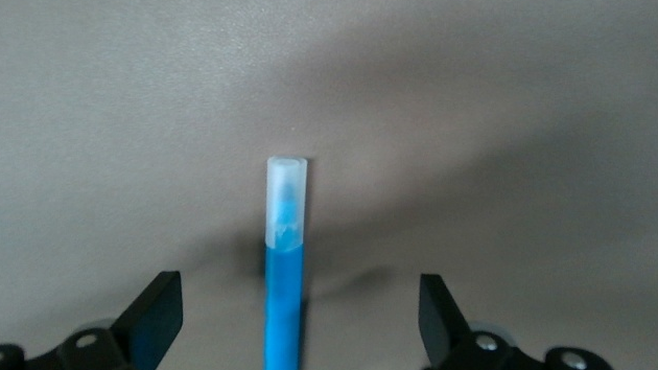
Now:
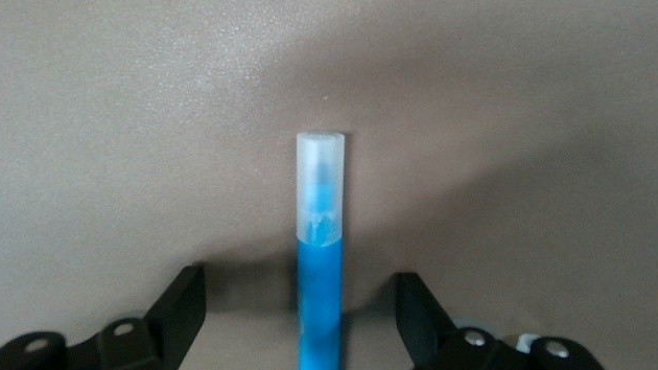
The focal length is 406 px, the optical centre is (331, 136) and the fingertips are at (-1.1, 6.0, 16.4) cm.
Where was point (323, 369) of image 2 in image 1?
[283, 344]
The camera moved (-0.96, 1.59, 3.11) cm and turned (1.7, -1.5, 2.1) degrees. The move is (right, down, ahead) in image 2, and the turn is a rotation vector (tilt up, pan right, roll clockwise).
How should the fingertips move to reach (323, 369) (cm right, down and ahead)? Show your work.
In image 1: (283, 344)
Lens distortion: small
With the camera's turn undone = (283, 344) rotated by (-1.7, 1.5, -2.1) degrees = (301, 360)
Disparity in x = 301 - 323 = -22 px
Pixels from centre = 301 - 331 = -30 px
Depth = (focal length * move right - pixels from centre * move ahead) / disparity = (406 * (-0.96) - (-30) * 3.11) / (-22) = (-389.76 - (-93.3)) / (-22) = -296.46 / (-22) = 13.5 cm
Right of the camera = (x - centre x) * depth / focal length = (323 - 331) * 13.5 / 406 = -0.3 cm
Down from the camera = (y - centre y) * depth / focal length = (369 - 136) * 13.5 / 406 = 7.7 cm
Offset = (right, down, depth) - fingertips = (-0.3, 7.7, 13.5) - (-1.1, 6.0, 16.4) = (0.8, 1.7, -2.9) cm
Between the fingers? maybe
